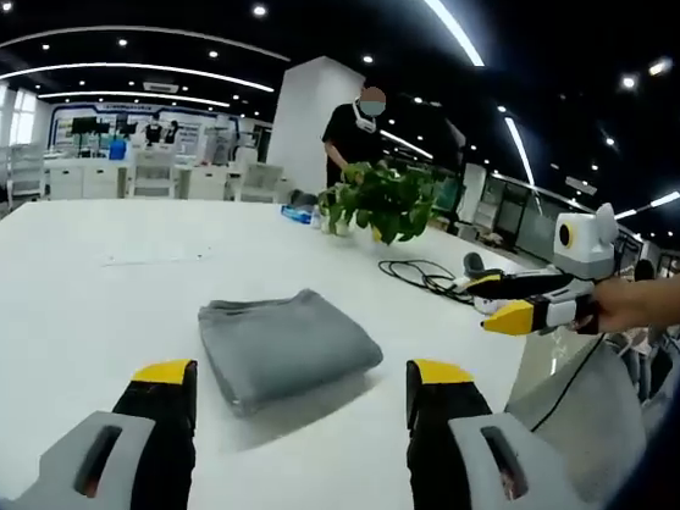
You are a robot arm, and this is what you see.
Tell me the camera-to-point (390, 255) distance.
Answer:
roughly 86.5 cm
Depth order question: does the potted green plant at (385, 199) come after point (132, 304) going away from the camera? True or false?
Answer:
true
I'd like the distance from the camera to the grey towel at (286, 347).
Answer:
roughly 25.4 cm
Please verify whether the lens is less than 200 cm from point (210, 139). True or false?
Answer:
false
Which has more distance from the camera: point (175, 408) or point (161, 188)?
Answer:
point (161, 188)
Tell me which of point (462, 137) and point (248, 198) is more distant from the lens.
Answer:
point (248, 198)
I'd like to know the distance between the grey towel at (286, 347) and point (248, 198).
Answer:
roughly 273.1 cm
